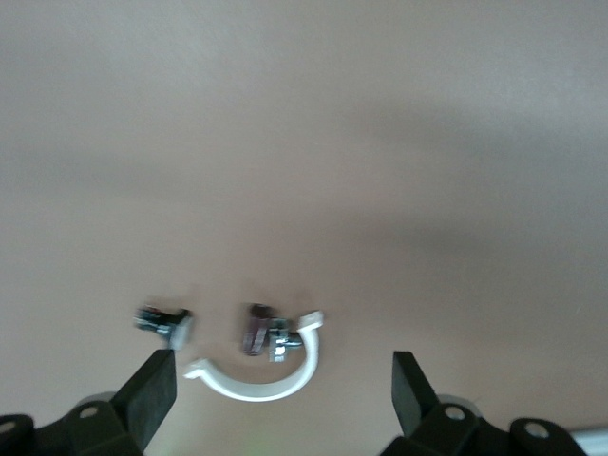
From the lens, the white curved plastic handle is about 48.9 centimetres away.
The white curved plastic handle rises 2.1 centimetres from the work surface.
